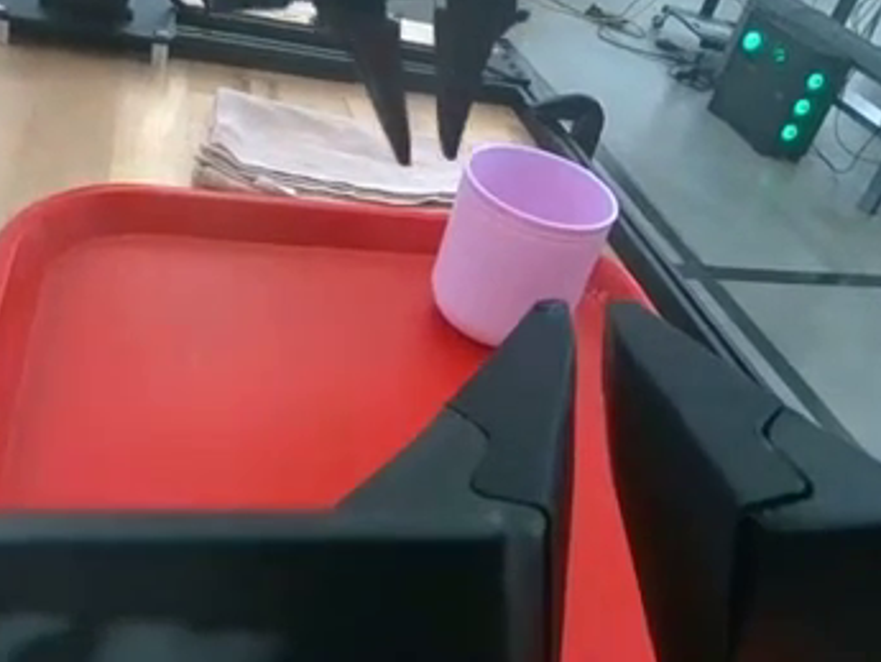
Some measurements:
remaining end effector advance to the lilac cup at pixel x=527, y=238: 29 cm
